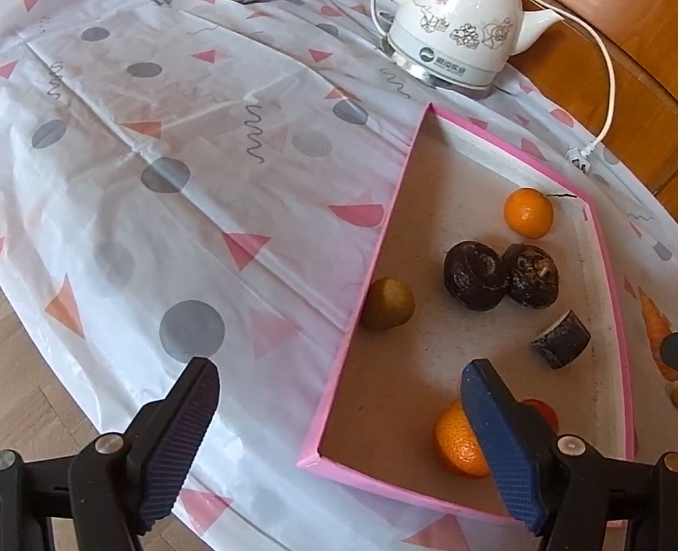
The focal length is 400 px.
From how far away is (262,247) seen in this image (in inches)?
8.28

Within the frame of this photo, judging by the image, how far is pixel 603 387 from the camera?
8.66 inches

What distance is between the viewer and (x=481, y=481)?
0.559 ft

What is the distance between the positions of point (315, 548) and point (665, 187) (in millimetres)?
615

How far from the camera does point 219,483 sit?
0.513 ft

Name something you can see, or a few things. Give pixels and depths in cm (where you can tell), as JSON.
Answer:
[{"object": "pink-rimmed tray", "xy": [381, 244]}, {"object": "white kettle", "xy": [462, 17], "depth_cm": 34.5}, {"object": "small yellow-brown fruit", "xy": [388, 304], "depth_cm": 18.5}]

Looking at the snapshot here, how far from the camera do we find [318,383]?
0.18m

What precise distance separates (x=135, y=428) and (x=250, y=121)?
0.810ft

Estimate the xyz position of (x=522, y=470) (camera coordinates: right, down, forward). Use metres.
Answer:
(0.039, 0.042, 0.071)

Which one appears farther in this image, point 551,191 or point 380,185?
point 551,191

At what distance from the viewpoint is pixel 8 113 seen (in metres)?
0.20

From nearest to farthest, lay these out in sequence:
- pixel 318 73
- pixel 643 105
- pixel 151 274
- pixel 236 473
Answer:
pixel 236 473 < pixel 151 274 < pixel 318 73 < pixel 643 105

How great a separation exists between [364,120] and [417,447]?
255 millimetres

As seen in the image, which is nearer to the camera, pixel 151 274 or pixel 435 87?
pixel 151 274

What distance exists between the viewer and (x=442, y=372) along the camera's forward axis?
200mm

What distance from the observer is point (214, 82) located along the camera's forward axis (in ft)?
0.95

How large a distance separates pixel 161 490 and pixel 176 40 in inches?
15.30

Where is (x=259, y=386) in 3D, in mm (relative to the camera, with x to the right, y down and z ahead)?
(-35, 50, 171)
